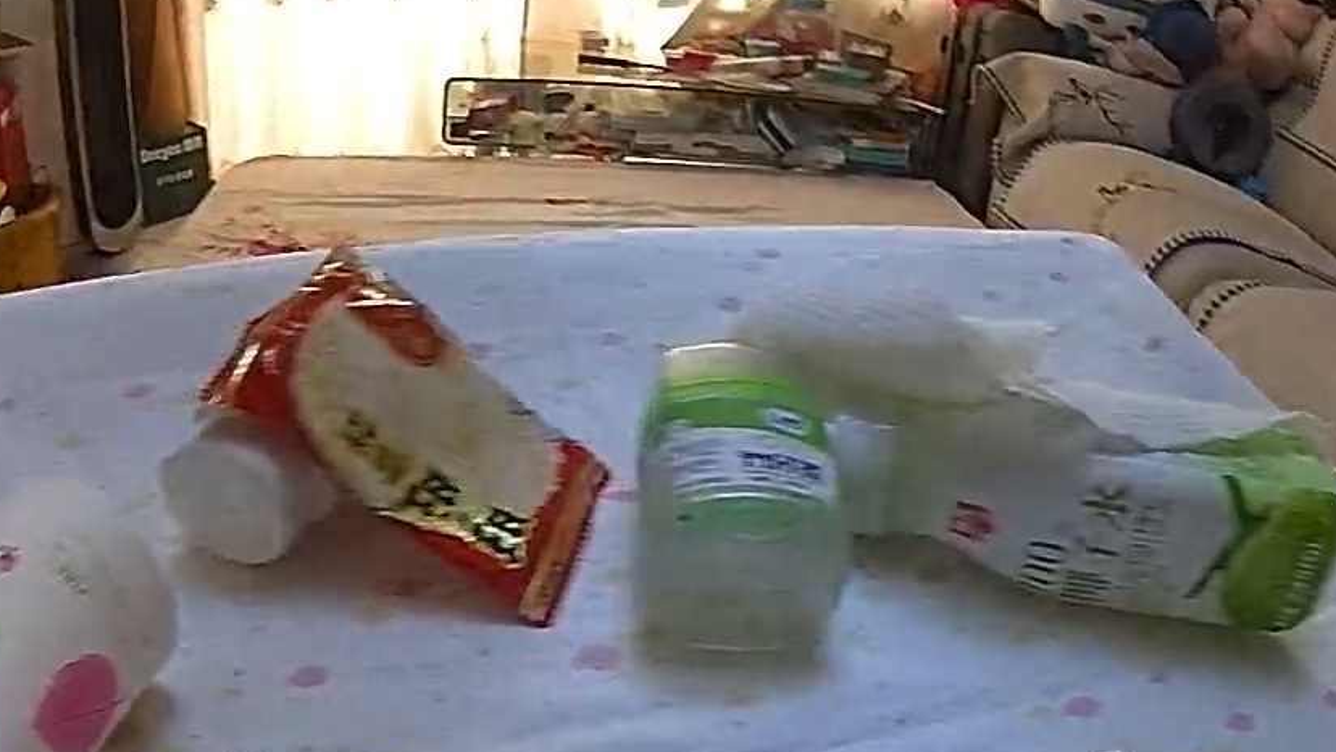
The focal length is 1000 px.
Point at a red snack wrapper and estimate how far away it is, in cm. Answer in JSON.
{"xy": [354, 368], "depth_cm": 24.5}
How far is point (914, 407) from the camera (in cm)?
25.3
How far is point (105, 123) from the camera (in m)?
1.91
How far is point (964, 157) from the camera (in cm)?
229.8
